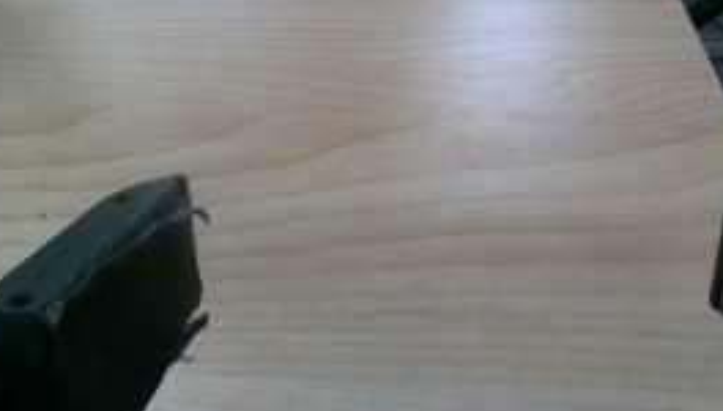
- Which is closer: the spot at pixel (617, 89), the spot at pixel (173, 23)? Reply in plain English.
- Comparing the spot at pixel (617, 89) and the spot at pixel (173, 23), the smaller distance from the camera belongs to the spot at pixel (617, 89).
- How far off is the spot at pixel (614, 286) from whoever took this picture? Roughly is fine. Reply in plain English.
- Along the camera's viewing axis, the spot at pixel (614, 286) is 0.13 m out.
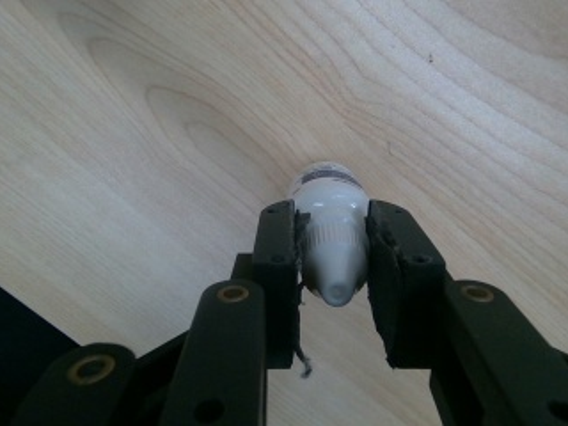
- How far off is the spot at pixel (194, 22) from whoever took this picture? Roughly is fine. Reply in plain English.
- Along the camera's viewing axis, the spot at pixel (194, 22) is 0.15 m out.
